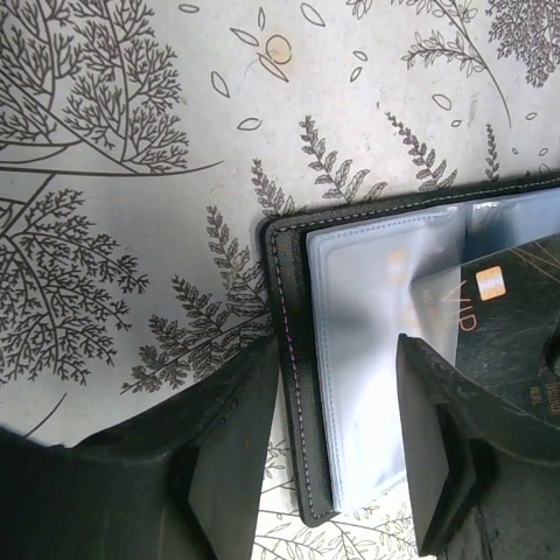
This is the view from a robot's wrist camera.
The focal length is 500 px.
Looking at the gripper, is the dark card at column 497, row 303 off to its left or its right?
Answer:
Right.
